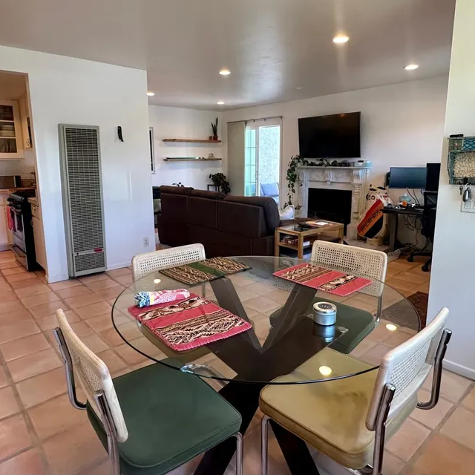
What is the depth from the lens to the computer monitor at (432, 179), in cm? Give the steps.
Edge pixels: (433, 162), (430, 192)
Physical size parallel to the image plane ≈ 36.1 cm
Apparent size = √((433 − 430)² + (192 − 162)²) = 30 px
Focal length ≈ 360 px
Distance from the camera = focal length × physical size ÷ apparent size = 360 × 36.1 ÷ 30 = 433.2 cm
